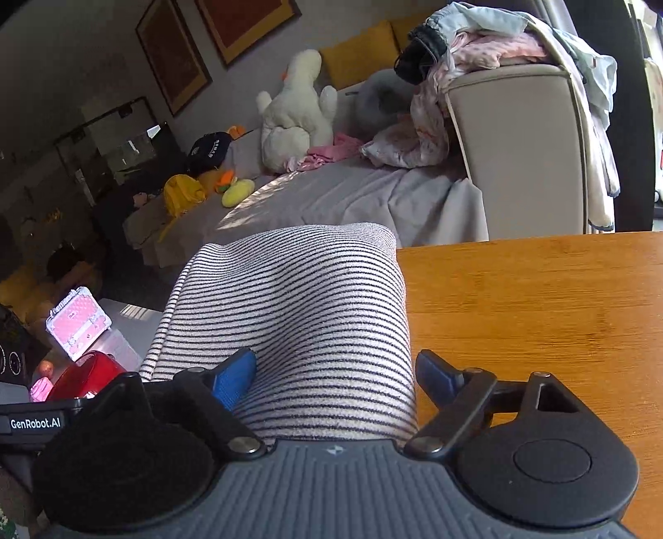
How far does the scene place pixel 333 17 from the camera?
1102 millimetres

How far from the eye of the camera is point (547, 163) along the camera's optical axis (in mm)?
425

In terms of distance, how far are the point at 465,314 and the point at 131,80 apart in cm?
342.0

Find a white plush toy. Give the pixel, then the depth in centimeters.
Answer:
(294,116), 122.0 centimeters

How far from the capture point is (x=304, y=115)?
1189 millimetres

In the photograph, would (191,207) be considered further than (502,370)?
Yes

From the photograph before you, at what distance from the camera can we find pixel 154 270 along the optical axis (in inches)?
76.96

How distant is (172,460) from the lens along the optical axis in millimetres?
48

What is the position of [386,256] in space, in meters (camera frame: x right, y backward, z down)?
(0.027, -0.161, -0.014)

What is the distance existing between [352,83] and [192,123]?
1.600 metres

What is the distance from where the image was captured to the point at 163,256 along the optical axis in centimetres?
170.5

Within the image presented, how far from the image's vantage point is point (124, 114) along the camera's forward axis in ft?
6.873

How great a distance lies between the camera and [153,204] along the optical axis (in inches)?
75.87

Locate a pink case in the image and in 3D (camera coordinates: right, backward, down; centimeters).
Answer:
[77,328], at (-81.7, -72.2, 14.7)

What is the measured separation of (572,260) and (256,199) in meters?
1.129

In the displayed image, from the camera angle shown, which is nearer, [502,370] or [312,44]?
[502,370]

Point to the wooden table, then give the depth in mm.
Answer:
[539,315], 160 mm

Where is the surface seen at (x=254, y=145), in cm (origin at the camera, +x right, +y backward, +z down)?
(-47.1, -164.8, -79.6)

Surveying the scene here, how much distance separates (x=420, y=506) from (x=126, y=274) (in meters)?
2.592

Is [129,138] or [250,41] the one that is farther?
[129,138]
